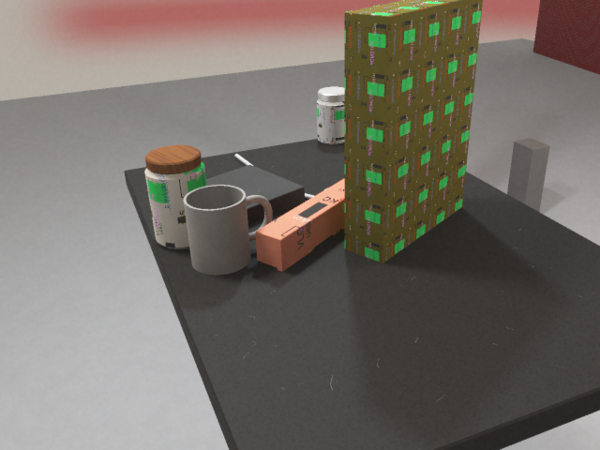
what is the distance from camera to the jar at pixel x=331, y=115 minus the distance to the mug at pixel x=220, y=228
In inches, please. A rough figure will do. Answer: 15
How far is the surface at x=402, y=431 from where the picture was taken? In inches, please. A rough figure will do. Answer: 19
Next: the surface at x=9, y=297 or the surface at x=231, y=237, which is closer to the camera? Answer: surface at x=231, y=237
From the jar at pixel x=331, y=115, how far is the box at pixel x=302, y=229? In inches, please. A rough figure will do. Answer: 16
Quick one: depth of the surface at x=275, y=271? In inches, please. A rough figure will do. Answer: 29
